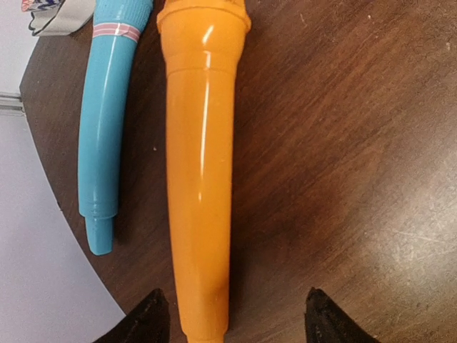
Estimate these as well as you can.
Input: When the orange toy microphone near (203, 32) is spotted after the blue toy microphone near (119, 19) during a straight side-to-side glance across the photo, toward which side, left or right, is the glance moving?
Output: Right.
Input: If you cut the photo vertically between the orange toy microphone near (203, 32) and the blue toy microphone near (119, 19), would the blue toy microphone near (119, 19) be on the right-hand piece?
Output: No.
